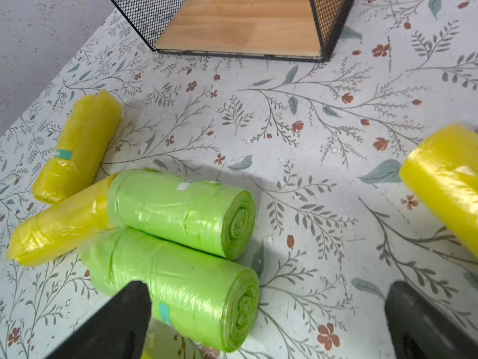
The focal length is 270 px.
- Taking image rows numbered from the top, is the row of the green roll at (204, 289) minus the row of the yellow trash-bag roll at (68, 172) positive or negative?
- Positive.
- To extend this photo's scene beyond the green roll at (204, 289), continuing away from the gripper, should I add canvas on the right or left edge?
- Left.
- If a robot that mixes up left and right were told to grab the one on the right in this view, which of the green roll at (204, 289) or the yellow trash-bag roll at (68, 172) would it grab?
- The yellow trash-bag roll.
